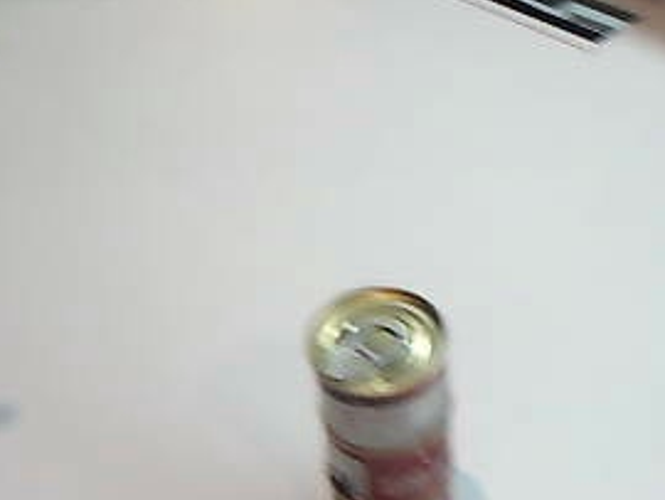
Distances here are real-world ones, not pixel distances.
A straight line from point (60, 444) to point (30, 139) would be 28 centimeters long.
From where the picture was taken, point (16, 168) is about 75 centimeters away.
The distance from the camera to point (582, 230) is 66 centimeters.
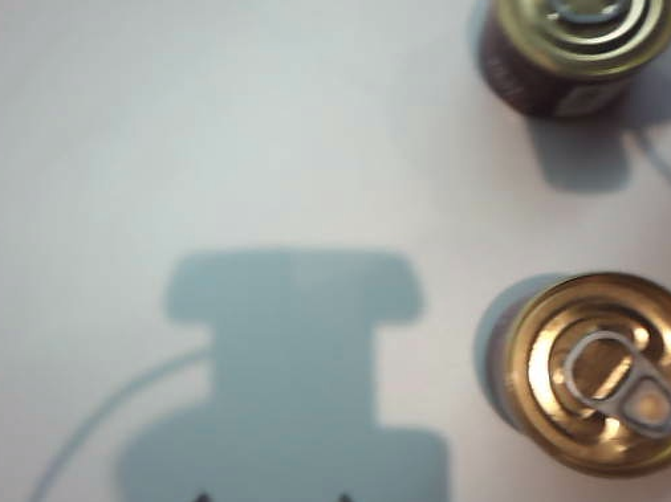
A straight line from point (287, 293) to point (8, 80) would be 13 centimeters long.
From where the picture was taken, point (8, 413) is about 21 centimeters away.
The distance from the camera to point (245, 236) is 21 centimeters.
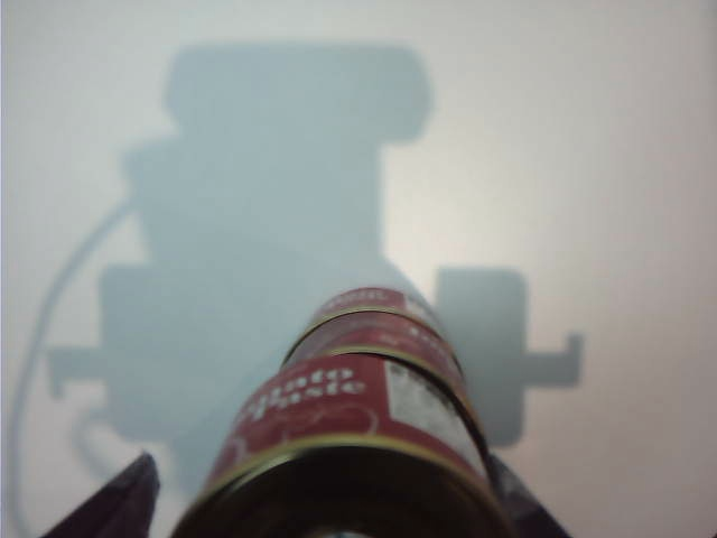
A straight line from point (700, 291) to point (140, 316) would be 19 centimeters long.
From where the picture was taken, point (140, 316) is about 18 centimeters away.
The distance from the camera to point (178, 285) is 18 centimeters.
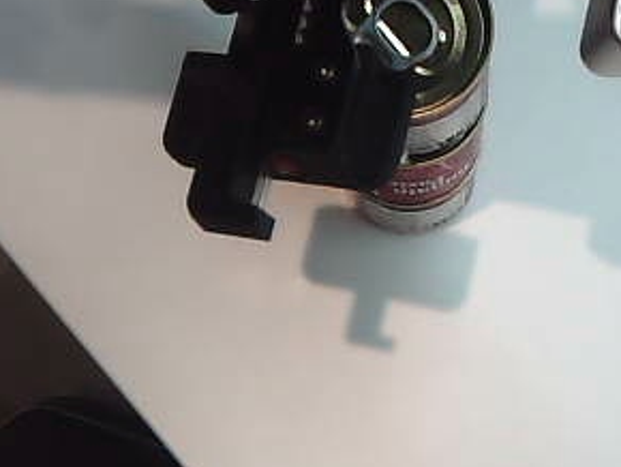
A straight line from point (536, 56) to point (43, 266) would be 21 centimeters long.
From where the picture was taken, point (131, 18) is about 42 centimeters away.
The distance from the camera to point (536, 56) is 40 centimeters.
